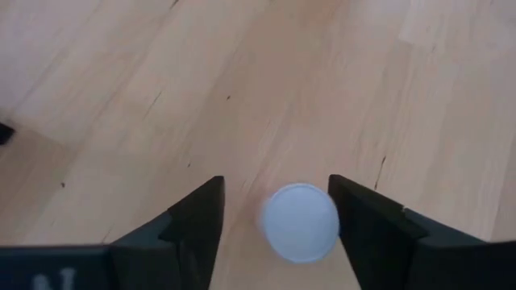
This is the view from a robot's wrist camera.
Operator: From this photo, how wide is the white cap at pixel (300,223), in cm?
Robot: About 2.7 centimetres
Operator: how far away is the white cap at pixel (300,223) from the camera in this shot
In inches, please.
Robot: About 3.5 inches
